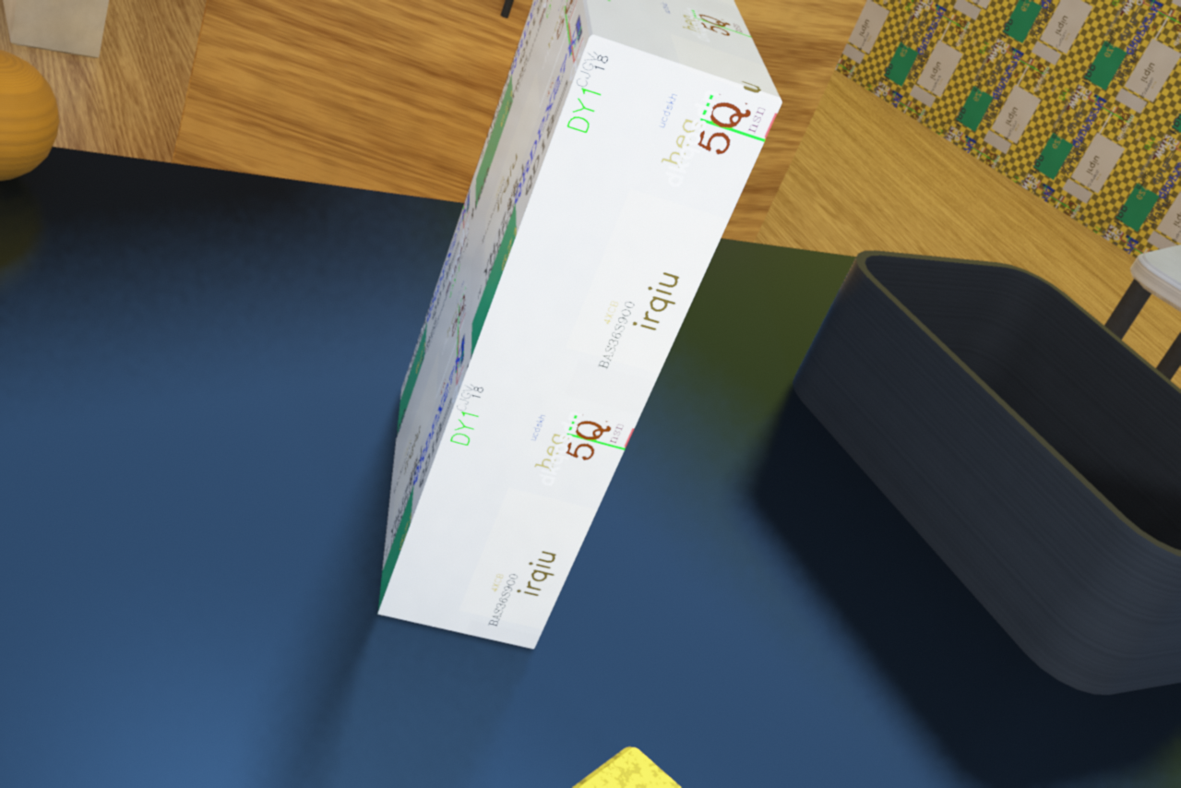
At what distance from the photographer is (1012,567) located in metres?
0.613

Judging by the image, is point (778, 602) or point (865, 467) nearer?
point (778, 602)

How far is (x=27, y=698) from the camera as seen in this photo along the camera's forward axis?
40.2 cm

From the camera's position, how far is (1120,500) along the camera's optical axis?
739 mm

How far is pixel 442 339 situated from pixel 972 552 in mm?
278

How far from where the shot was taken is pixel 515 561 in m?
0.473

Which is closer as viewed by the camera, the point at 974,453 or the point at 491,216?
the point at 491,216

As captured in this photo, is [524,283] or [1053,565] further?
[1053,565]

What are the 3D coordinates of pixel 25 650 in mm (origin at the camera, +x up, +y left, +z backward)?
(-78, 172, -417)

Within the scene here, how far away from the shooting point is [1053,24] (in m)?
3.362

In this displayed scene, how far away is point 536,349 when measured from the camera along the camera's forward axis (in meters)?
0.427

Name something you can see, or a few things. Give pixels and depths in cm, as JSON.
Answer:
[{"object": "bin", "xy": [1000, 470], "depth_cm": 62.0}]

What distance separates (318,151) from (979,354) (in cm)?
126.2

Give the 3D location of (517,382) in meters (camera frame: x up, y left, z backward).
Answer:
(0.004, 0.023, -0.433)

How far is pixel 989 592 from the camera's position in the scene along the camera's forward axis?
2.047 ft

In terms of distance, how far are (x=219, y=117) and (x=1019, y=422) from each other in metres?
1.471

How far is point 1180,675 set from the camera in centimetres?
62.7

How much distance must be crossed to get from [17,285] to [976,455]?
0.426 metres
